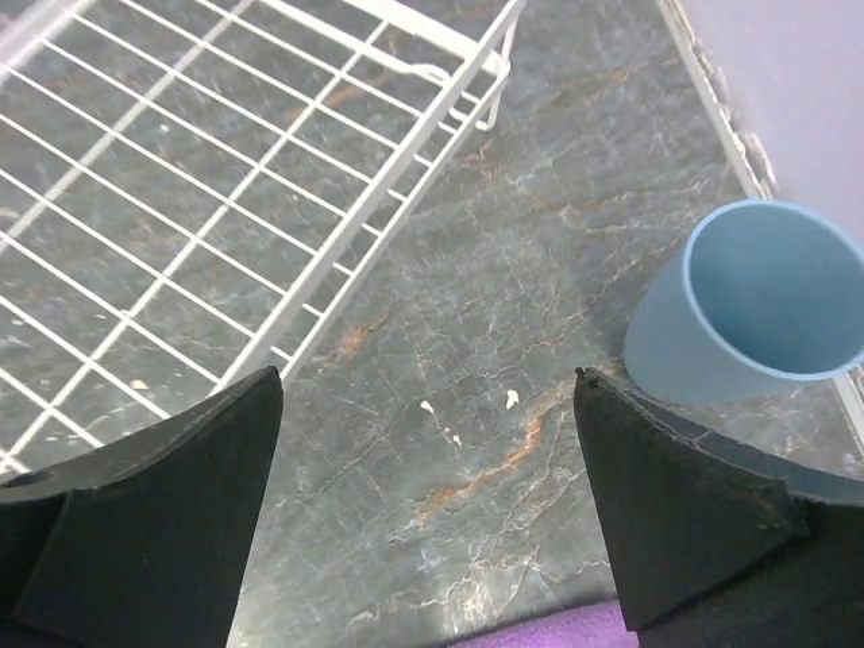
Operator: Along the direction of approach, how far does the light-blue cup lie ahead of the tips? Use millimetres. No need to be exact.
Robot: 93
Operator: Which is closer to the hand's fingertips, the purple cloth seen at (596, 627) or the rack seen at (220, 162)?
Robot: purple cloth
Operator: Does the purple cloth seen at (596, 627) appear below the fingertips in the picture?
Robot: yes
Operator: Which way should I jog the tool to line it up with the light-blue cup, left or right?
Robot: right
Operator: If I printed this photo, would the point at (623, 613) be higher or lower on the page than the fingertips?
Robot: lower
